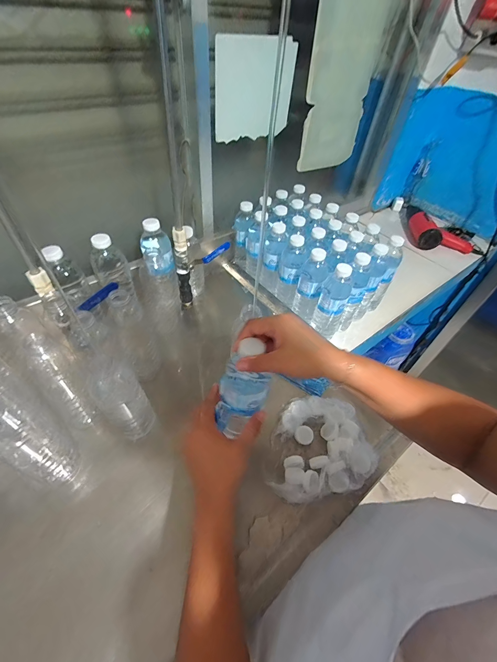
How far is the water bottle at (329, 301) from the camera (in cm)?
64.2
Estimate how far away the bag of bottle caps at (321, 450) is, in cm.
50.1
